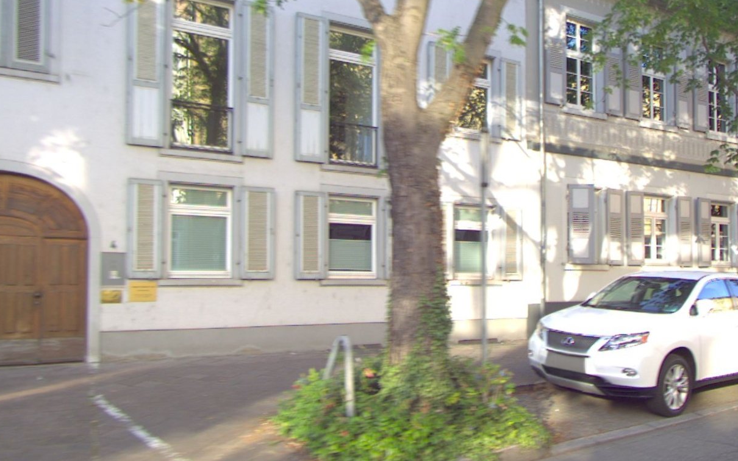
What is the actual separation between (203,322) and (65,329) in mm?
2016

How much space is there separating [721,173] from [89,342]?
15999 mm

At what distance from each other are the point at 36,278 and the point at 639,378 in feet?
28.3

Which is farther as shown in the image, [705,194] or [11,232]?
[705,194]

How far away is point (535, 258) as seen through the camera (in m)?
13.2

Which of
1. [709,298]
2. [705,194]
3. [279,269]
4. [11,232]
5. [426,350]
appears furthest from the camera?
[705,194]

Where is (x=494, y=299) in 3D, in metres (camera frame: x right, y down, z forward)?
(2.71, 1.44, 12.75)

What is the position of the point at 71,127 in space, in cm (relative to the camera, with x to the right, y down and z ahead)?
(-452, -150, 958)

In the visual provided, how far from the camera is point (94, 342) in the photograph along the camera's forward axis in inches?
374

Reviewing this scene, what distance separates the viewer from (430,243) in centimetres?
547

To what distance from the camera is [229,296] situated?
10412mm

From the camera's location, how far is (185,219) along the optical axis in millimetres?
10375

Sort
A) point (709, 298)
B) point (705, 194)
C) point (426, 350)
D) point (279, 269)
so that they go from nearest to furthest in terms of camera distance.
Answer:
point (426, 350) < point (709, 298) < point (279, 269) < point (705, 194)

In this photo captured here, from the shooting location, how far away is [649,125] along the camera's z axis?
1518cm

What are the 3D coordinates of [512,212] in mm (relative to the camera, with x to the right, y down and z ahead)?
(3153, -380, 13013)

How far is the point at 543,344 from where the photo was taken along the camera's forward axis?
7.50 m

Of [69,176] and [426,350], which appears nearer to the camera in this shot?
[426,350]

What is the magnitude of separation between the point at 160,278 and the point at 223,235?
50.0 inches

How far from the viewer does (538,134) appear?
43.9 feet

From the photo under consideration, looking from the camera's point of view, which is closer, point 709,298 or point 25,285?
point 709,298

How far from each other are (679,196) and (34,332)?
1468 cm

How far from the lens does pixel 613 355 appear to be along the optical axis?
6.81m

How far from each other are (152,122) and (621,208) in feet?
35.4
